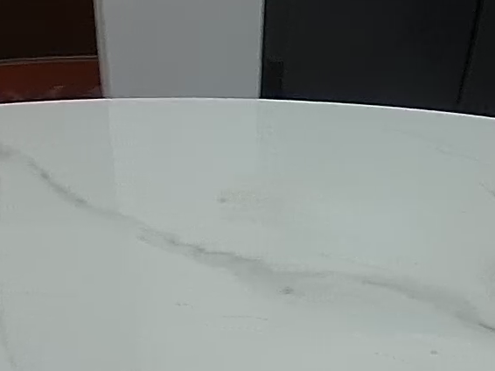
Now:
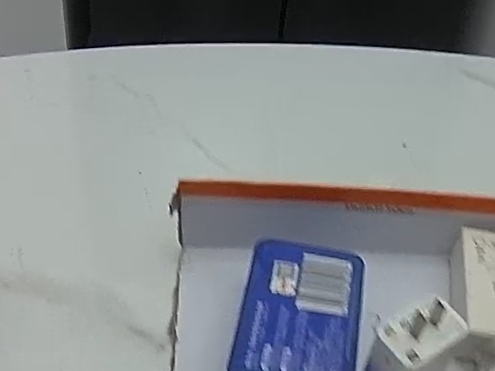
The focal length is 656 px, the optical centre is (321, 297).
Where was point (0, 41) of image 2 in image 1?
[195, 90]
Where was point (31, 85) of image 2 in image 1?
[336, 127]
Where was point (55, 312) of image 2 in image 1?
[417, 306]
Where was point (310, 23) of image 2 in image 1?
[482, 105]
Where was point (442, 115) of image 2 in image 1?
out of view
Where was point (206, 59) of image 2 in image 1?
[478, 127]
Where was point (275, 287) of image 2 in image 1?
out of view
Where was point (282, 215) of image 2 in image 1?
out of view
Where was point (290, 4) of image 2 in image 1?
[466, 86]
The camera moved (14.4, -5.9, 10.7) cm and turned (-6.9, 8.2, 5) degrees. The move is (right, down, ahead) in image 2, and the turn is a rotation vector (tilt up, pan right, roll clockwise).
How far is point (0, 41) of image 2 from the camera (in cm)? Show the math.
In image 1: (195, 90)
Lens distortion: too large to triangulate
Estimated depth ≈ 115.2 cm
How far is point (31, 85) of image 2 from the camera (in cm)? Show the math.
In image 1: (336, 127)
Lens distortion: too large to triangulate
Estimated depth ≈ 46.6 cm
